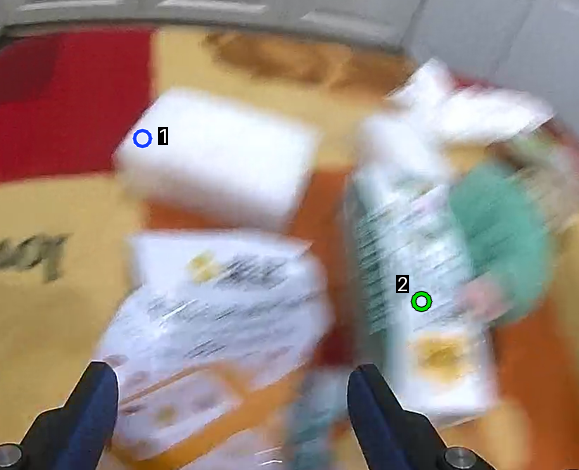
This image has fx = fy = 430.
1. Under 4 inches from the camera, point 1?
No
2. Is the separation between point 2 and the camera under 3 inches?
No
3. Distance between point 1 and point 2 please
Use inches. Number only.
5.7
